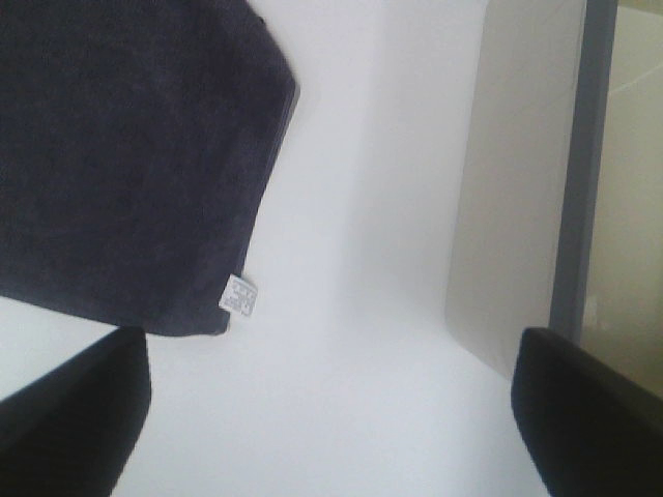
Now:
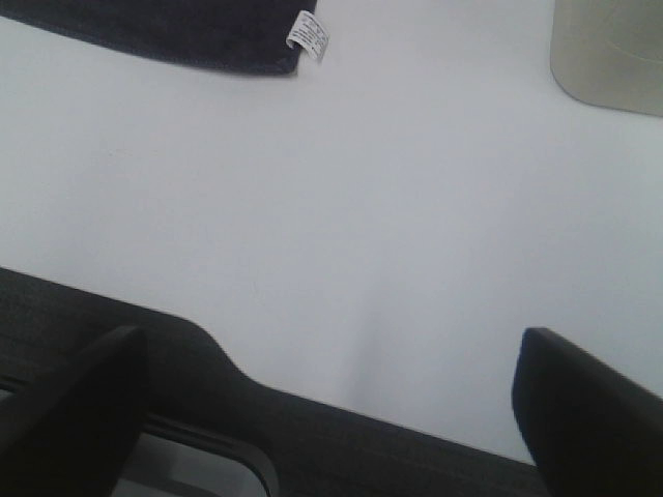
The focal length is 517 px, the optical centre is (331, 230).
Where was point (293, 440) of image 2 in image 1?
out of view
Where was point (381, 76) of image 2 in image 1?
[302, 338]
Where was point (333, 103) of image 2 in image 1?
[259, 364]
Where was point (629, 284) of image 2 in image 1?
out of view
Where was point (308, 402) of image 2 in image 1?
out of view
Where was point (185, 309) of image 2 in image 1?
out of view
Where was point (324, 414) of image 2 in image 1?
out of view
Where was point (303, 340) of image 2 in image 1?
out of view
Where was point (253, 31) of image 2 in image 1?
[187, 293]
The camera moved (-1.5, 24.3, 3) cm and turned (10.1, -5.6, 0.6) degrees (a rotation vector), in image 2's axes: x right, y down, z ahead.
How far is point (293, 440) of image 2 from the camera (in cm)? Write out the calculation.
Match in image 1: out of view, so can't triangulate
Depth by eye ≈ 27.8 cm
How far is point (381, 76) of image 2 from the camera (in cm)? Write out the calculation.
Match in image 1: (302, 338)
Lens distortion: small
Corrected for the turn = (302, 338) rotated by (-10.1, 5.6, -0.6) degrees = (354, 438)
Parallax in y = 438 − 76 = 362 px
Pixels from centre = 438 − 230 = 208 px
Depth = (focal length × move down − pixels from centre × move ahead) / parallax = (517 × 24.3 − 208 × 3) / 362 = (12563.1 − 624) / 362 = 11939.1 / 362 = 33.0 cm
